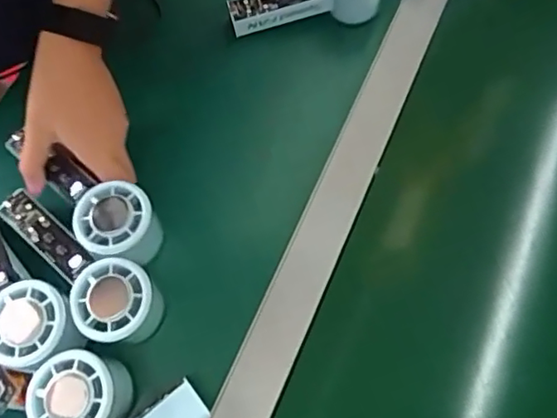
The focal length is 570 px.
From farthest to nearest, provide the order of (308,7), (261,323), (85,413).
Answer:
(308,7), (261,323), (85,413)

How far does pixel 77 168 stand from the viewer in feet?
1.48

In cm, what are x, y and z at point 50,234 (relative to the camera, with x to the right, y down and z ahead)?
(-17.6, 1.8, 44.0)

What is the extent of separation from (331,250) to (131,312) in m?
0.17

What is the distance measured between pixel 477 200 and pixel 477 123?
6.15 inches

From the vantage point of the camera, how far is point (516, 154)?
1.08 m

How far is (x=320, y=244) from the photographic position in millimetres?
491

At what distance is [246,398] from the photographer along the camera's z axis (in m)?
0.45

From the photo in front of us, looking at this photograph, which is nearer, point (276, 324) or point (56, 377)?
point (56, 377)

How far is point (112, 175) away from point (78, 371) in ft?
0.49

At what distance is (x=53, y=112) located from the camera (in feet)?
1.41

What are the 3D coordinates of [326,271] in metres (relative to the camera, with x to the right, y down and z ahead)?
(0.040, 0.051, 0.485)

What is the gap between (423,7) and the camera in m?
0.57

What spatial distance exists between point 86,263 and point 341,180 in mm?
223

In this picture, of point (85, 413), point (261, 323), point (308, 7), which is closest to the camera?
point (85, 413)

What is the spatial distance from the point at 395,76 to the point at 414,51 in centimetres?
3.5

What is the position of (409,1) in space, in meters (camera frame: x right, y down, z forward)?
(0.134, -0.213, 0.566)

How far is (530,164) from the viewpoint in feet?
3.55

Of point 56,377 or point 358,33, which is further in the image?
point 358,33

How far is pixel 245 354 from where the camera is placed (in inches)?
17.92

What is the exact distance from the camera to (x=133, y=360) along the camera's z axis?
461 mm

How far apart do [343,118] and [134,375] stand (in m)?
0.28

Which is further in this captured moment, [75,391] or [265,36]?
[265,36]
